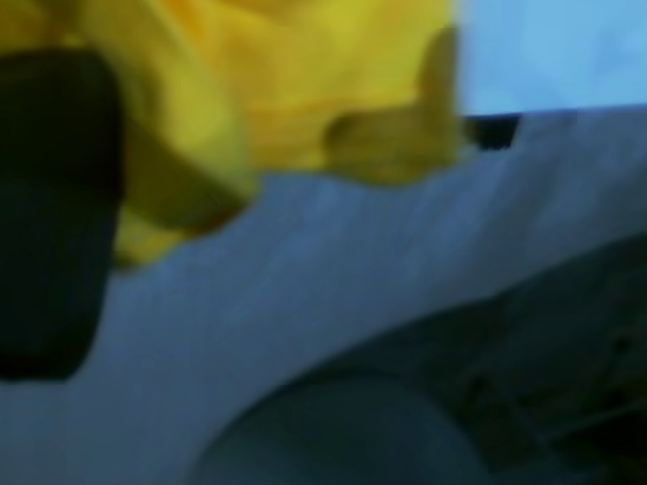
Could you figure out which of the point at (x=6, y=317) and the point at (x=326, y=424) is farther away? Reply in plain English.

Of the point at (x=6, y=317) and the point at (x=326, y=424), the one farther from the camera is the point at (x=326, y=424).

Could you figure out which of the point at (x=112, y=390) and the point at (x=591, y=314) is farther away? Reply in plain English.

Of the point at (x=112, y=390) and the point at (x=591, y=314), the one farther from the camera is the point at (x=591, y=314).

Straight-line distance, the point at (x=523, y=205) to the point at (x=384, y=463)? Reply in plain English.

The straight-line distance between the point at (x=523, y=205) and the point at (x=384, y=463) is 0.48 m.

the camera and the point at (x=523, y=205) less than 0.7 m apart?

No

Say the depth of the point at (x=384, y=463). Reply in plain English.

From the lens, the point at (x=384, y=463) is about 1.23 m away.

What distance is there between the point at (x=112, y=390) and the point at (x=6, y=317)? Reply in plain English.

A string stretched from the point at (x=112, y=390) to the point at (x=6, y=317) would measure 1.13 m.

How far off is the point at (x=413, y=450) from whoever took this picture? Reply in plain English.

The distance between the lens and the point at (x=413, y=450) is 1.26 m.

